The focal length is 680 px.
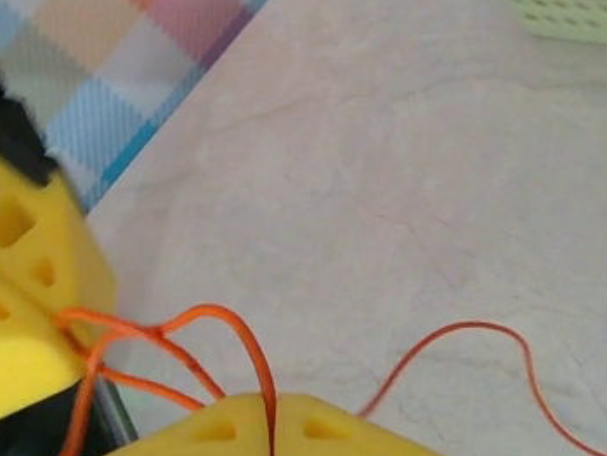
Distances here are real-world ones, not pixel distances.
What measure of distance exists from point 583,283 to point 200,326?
0.894 ft

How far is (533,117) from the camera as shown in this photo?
1.382ft

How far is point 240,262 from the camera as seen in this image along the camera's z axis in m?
0.521

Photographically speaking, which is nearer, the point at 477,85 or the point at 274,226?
the point at 477,85

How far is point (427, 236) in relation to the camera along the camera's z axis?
424 mm

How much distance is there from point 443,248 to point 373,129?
5.08 inches

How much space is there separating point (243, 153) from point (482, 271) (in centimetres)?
27.2

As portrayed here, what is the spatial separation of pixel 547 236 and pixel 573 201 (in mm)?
24

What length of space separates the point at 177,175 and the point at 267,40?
165 mm

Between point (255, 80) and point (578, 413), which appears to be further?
point (255, 80)

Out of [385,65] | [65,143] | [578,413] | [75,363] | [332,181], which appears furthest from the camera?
[65,143]

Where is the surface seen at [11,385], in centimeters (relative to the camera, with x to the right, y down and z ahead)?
(-5.5, 3.0, 12.7)

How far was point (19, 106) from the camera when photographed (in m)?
0.194

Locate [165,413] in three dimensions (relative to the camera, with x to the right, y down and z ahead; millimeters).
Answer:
(-97, 130, 483)

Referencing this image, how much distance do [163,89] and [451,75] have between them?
1.289 feet

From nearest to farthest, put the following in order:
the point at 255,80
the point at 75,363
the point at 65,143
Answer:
the point at 75,363
the point at 255,80
the point at 65,143

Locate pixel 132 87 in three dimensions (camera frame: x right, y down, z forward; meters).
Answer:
(-0.192, -0.158, 0.747)

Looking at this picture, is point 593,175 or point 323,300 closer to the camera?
point 593,175

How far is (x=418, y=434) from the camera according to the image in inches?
14.26

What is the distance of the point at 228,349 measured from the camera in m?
0.480

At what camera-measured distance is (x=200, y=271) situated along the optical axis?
0.544m

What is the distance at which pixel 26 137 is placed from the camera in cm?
18.8

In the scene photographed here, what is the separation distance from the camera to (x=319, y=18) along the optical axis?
0.632 metres
